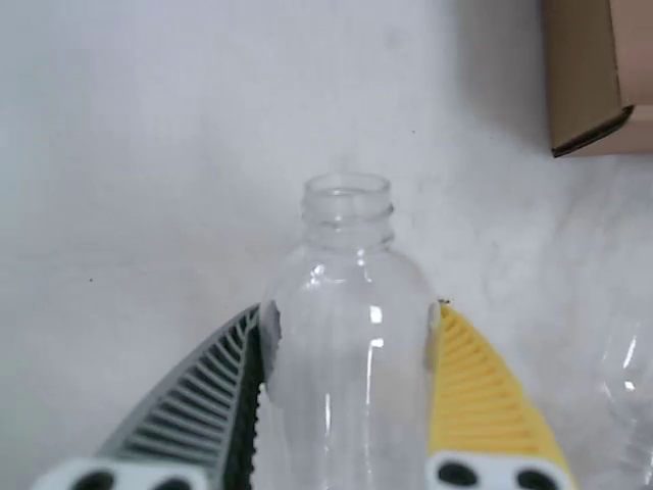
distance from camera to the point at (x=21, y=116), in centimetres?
20.6
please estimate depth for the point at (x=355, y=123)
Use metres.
0.189
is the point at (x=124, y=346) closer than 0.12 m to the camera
no
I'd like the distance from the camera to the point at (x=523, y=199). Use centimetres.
18.0
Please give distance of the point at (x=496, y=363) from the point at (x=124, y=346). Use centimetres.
15.6
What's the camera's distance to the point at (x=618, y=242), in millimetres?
176
